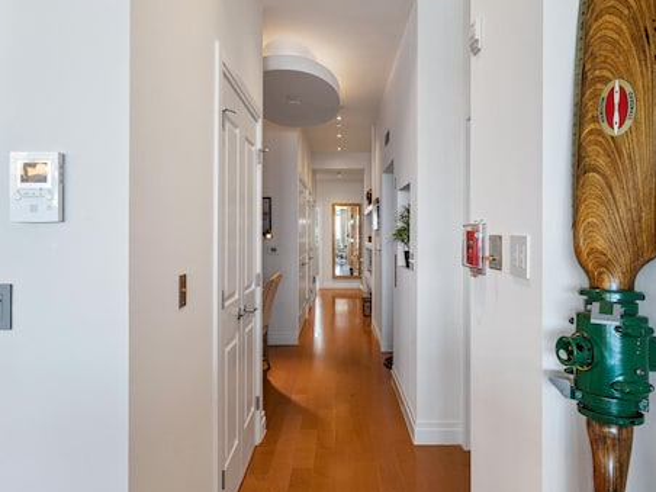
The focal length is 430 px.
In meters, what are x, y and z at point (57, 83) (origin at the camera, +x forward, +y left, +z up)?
(1.13, 0.69, 0.42)

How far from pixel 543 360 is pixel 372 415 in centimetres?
247

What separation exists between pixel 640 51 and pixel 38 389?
1.63 metres

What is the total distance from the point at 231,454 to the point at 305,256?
4.95m

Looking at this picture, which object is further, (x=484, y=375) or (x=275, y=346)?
(x=275, y=346)

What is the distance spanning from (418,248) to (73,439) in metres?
2.32

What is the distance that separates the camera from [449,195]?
299 cm

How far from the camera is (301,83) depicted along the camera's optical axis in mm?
3636

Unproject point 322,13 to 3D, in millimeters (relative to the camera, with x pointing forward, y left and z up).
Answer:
(3318, 35, 1766)

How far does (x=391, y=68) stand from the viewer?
442 centimetres

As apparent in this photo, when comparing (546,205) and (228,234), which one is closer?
(546,205)

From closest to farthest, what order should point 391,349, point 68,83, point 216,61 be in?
point 68,83
point 216,61
point 391,349

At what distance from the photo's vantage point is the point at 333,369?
180 inches

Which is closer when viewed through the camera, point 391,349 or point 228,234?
point 228,234

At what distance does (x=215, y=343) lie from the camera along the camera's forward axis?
1.89m

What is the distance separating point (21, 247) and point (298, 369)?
3.73 meters

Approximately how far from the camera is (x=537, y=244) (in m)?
1.16

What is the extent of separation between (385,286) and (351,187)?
703cm

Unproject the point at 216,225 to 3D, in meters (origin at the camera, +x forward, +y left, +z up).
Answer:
(1.91, 0.49, 0.09)

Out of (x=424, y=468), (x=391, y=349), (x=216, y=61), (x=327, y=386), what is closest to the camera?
(x=216, y=61)

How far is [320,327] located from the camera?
22.2ft

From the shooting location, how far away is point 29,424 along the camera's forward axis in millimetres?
1139

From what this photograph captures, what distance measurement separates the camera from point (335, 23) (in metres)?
3.49
